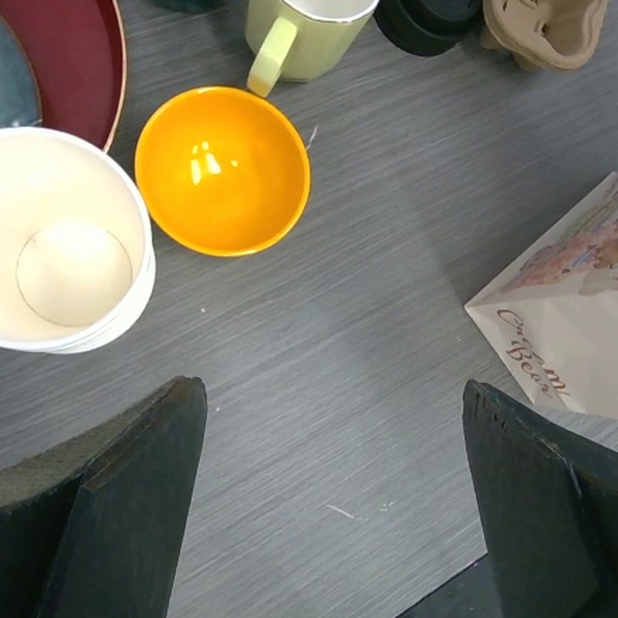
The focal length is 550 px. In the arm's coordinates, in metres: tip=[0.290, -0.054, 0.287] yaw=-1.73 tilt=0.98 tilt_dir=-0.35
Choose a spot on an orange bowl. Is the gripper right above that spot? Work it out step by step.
Orange bowl: at (223, 159)
Spot straight below the gripper: (234, 372)
Offset right in the image ≈ -0.013 m
Offset up in the image ≈ 0.151 m
Image right, in the arm's axes = (cos(yaw), sin(yaw)) = (cos(-1.73), sin(-1.73)) = (-0.159, -0.987)
Image up, in the arm's axes = (-sin(yaw), cos(yaw)) = (0.987, -0.159)
Move = offset right * image right + offset up * image up = -0.013 * (-0.159, -0.987) + 0.151 * (0.987, -0.159) = (0.151, -0.011) m
New position = tip + move = (0.290, -0.054) + (0.151, -0.011) = (0.441, -0.065) m
Distance to move = sqrt(0.151^2 + (-0.011)^2) = 0.151 m
Lined up (within 0.02 m)? 0.151 >= 0.02, so no
